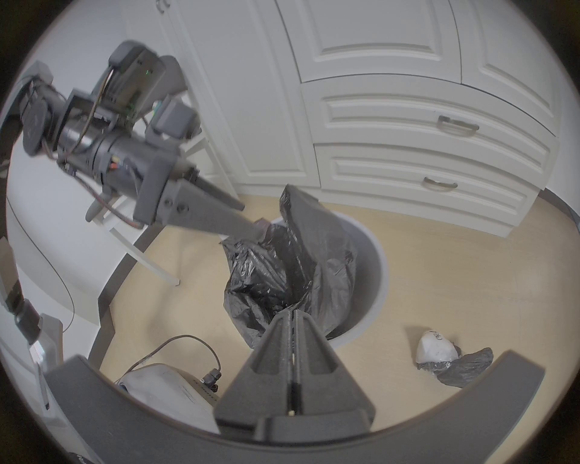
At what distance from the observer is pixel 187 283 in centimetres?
55.6

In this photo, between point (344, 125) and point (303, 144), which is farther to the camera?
point (303, 144)

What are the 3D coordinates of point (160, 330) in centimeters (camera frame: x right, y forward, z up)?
(-50.6, 43.6, -38.2)

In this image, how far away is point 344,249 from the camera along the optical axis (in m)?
0.189

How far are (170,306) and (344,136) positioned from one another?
86.3 cm

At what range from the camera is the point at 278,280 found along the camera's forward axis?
0.552ft

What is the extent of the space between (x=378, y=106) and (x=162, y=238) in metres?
1.234

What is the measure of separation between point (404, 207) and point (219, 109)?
2.567 feet

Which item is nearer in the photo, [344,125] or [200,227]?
[200,227]

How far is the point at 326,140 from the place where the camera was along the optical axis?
0.422 metres

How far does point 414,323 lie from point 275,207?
66.9 cm

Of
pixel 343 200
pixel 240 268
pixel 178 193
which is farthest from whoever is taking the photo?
pixel 343 200

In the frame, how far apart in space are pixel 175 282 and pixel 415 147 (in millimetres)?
945

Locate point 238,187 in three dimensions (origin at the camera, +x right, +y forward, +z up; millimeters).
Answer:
(-291, 838, 253)

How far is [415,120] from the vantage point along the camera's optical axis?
26.2 centimetres

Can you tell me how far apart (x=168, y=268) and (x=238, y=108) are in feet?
2.531

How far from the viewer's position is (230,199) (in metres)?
0.196

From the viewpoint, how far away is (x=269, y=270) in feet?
0.560

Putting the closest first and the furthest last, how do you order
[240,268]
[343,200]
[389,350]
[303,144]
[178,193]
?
[178,193] < [240,268] < [389,350] < [303,144] < [343,200]

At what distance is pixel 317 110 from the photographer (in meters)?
0.363

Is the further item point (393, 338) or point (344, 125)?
point (344, 125)

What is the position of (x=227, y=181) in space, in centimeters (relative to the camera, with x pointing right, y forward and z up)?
(-30.8, 71.5, 24.8)

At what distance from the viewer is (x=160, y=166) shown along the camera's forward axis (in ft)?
0.244
